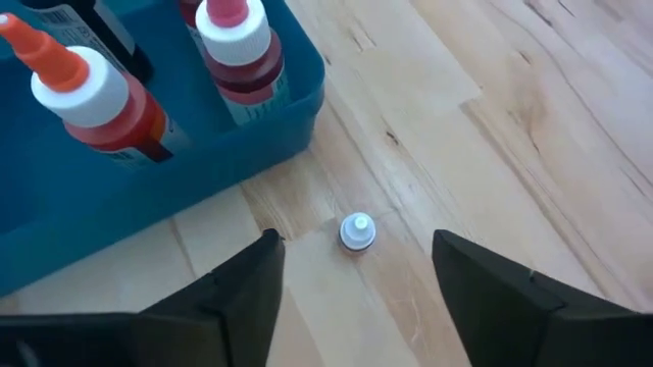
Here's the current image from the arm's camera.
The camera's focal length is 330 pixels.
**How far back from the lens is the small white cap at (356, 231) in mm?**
162 millimeters

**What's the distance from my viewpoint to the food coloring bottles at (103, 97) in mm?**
119 millimeters

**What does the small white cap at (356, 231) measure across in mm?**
18 millimeters

